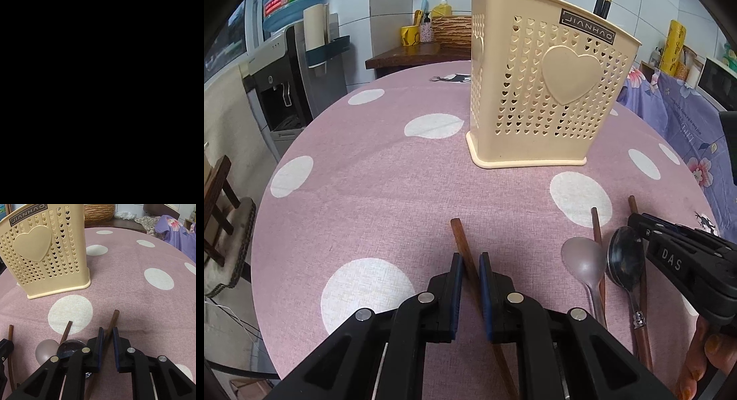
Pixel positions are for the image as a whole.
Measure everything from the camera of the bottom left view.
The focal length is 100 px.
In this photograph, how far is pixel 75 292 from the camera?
0.172 m

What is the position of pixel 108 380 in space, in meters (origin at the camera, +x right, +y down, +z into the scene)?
(0.010, 0.089, 0.092)

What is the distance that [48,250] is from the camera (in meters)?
0.109

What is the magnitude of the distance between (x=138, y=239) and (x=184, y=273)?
217 mm

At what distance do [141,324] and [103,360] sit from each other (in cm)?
7.0

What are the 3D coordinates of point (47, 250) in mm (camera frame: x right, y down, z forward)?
(-66, -65, 108)

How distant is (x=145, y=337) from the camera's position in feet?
0.390

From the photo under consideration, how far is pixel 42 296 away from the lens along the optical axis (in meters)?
0.173

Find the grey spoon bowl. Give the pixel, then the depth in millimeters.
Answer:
(46, 349), 115 millimeters

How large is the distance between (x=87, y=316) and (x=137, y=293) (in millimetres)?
89

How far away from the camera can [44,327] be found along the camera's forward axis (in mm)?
137

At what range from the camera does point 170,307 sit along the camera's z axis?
14.1 cm

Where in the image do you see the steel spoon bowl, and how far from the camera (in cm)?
(70, 347), 9.4 cm

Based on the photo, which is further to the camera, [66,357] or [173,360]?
[173,360]

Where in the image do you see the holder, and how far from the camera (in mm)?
(40, 252), 107 mm

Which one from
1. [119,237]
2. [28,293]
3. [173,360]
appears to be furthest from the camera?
[119,237]

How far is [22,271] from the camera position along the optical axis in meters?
0.123

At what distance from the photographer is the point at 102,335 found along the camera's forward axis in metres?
0.105

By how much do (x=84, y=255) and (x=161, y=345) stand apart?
16.2cm

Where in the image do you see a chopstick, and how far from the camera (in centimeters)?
[114, 318], 13.8 centimeters

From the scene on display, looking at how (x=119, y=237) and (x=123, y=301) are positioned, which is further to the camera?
(x=119, y=237)
